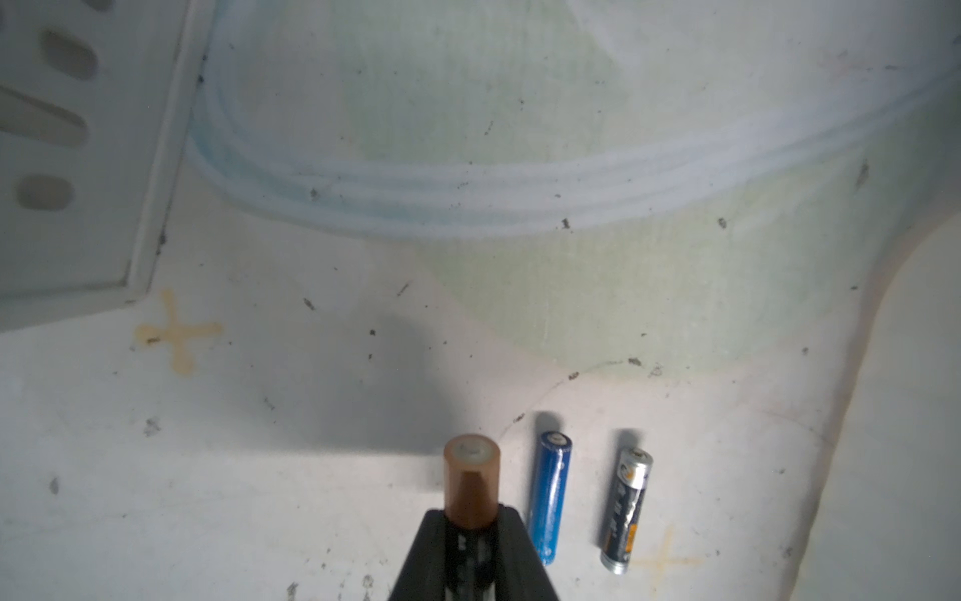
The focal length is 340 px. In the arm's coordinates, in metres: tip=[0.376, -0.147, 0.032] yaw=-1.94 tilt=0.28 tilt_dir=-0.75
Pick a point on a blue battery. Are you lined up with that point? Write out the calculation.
Blue battery: at (551, 493)
Spot straight below the gripper: (471, 507)
Offset right in the picture ≈ 0.027 m
Offset up in the picture ≈ -0.007 m, after correcting for the viewing angle (in raw pixels, the point is above the landing spot)
Picture right, in the arm's axes = (cos(yaw), sin(yaw)) = (cos(-1.94), sin(-1.94)) = (-0.361, -0.933)
Picture up, in the arm's axes = (-sin(yaw), cos(yaw)) = (0.933, -0.361)
Move = offset right · picture right + offset up · picture up = 0.027 · (-0.361, -0.933) + (-0.007) · (0.933, -0.361) = (-0.016, -0.023) m
Goal = tip + move = (0.376, -0.147) + (-0.016, -0.023) = (0.360, -0.170) m
Length of the move = √((-0.016)² + (-0.023)²) = 0.028 m
Lined up (within 0.02 m)? 0.028 ≥ 0.02, so no
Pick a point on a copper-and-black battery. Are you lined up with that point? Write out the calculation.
Copper-and-black battery: at (471, 484)
Spot straight below the gripper: (471, 507)
Offset right in the picture ≈ -0.002 m
Offset up in the picture ≈ 0.015 m
Picture right, in the arm's axes = (cos(yaw), sin(yaw)) = (cos(-1.94), sin(-1.94)) = (-0.361, -0.933)
Picture up, in the arm's axes = (-sin(yaw), cos(yaw)) = (0.933, -0.361)
Move = offset right · picture right + offset up · picture up = -0.002 · (-0.361, -0.933) + 0.015 · (0.933, -0.361) = (0.015, -0.004) m
Goal = tip + move = (0.376, -0.147) + (0.015, -0.004) = (0.391, -0.151) m
Length of the move = √(0.015² + (-0.004)²) = 0.016 m
Lined up (within 0.02 m)? 0.016 < 0.02, so yes
